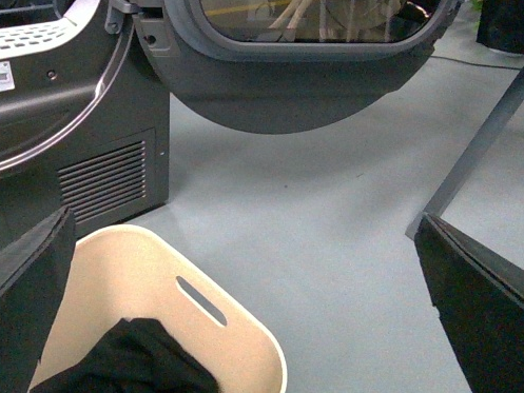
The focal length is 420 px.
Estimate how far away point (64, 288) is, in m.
0.10
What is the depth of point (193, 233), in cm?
81.2
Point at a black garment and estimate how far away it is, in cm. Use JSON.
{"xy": [131, 362], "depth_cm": 49.6}
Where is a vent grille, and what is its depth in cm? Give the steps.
Position in the image: (103, 183)
Edges: (62, 199), (145, 169)
Apparent span = sqrt((145 - 62)^2 + (199 - 169)^2) = 88 px
Physical span ≈ 15.3 cm
Depth = focal length * physical span / apparent span = 420 * 15.3 / 88 = 73.0 cm
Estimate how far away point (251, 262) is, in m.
0.75
